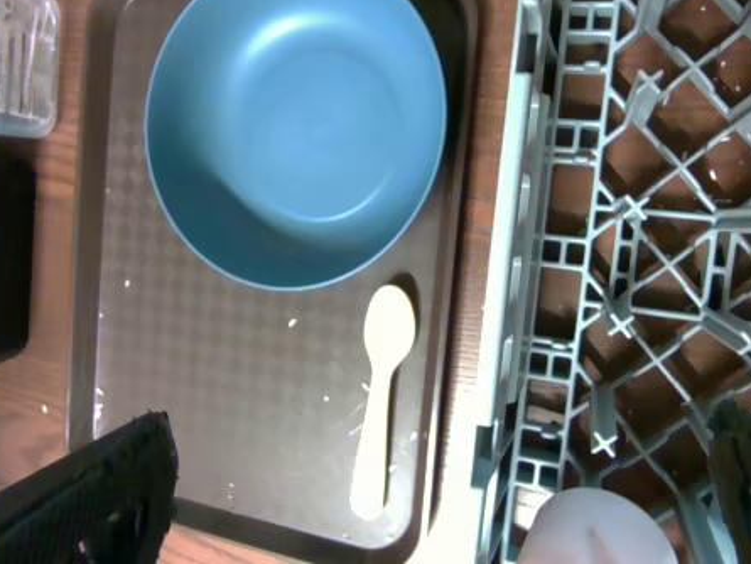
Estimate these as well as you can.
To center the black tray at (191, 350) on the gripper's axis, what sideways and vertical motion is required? 18.1 centimeters left and 16.1 centimeters down
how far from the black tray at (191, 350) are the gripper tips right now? 36.2 centimeters
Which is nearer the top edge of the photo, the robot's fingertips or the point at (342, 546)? the robot's fingertips
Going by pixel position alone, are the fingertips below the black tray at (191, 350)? yes
